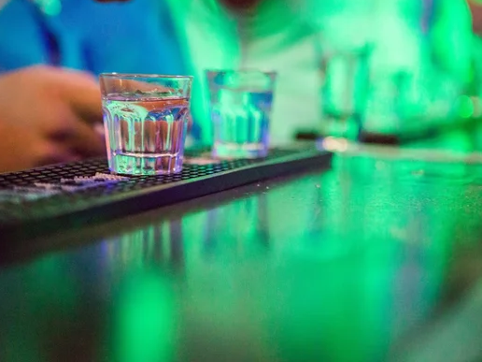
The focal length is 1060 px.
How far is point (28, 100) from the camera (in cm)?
72.3
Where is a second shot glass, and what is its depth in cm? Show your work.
Location: (240, 111)
Edges: (240, 157), (241, 70)
Span in pixels = sqrt((241 - 240)^2 + (157 - 70)^2) = 87 px
Physical span: about 6.2 cm
Depth = focal length * physical span / span in pixels = 1060 * 6.2 / 87 = 75.5 cm
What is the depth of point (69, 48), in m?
0.766
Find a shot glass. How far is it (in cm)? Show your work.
Location: (146, 122)
Edges: (145, 75), (146, 174)
Span in pixels = sqrt((146 - 145)^2 + (174 - 75)^2) = 99 px
Physical span: about 6.0 cm
Depth = focal length * physical span / span in pixels = 1060 * 6.0 / 99 = 64.2 cm
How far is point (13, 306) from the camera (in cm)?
42.4
